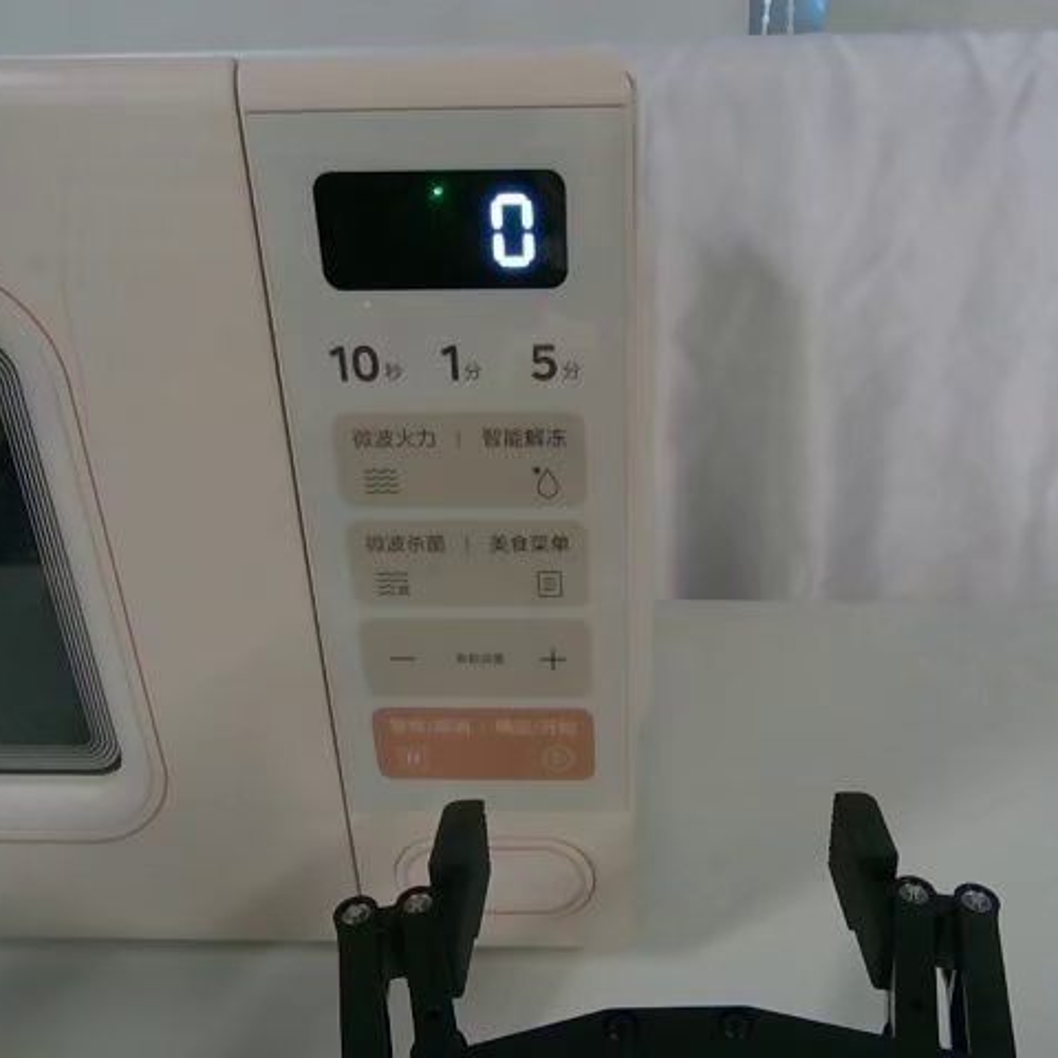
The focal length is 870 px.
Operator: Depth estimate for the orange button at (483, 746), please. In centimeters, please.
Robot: 23.2 centimeters.
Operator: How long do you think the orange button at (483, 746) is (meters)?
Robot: 0.058 meters.
